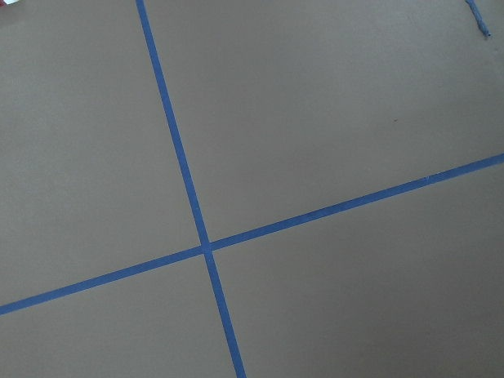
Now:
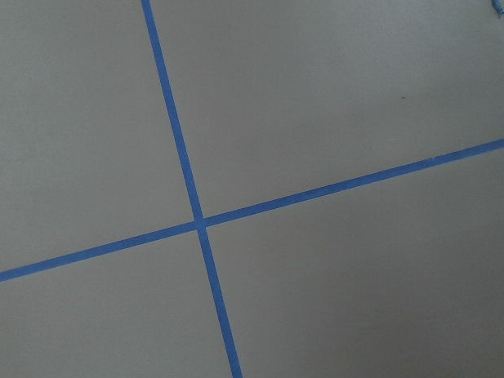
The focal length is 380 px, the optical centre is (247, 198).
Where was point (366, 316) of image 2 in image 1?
[368, 333]
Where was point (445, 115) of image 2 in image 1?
[437, 135]
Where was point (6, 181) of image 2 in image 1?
[28, 214]
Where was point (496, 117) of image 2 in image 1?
[487, 135]
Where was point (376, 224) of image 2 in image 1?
[375, 243]
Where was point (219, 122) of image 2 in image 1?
[221, 152]
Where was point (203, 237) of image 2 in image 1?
[210, 261]
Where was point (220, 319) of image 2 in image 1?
[227, 339]
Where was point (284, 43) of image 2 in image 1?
[280, 75]
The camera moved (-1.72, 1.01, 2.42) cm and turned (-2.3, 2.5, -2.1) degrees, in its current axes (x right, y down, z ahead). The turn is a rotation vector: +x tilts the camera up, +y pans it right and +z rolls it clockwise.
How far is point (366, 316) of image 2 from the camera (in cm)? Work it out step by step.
In image 1: (368, 333)
Lens distortion: small
With the camera's turn undone = (368, 333) rotated by (2.3, -2.5, 2.1) degrees = (344, 318)
Shift in x = 344 - 366 = -22 px
Pixels from centre = 344 - 247 = 97 px
Depth = (focal length * move right - pixels from centre * move ahead) / shift = (380 * (-1.72) - 97 * 2.42) / (-22) = (-653.6 - 234.74) / (-22) = -888.34 / (-22) = 40.4 cm
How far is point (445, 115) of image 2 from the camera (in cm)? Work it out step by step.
In image 1: (437, 135)
Lens distortion: small
With the camera's turn undone = (437, 135) rotated by (2.3, -2.5, 2.1) degrees = (420, 127)
Shift in x = 420 - 445 = -25 px
Pixels from centre = 420 - 247 = 173 px
Depth = (focal length * move right - pixels from centre * move ahead) / shift = (380 * (-1.72) - 173 * 2.42) / (-25) = (-653.6 - 418.66) / (-25) = -1072.26 / (-25) = 42.9 cm
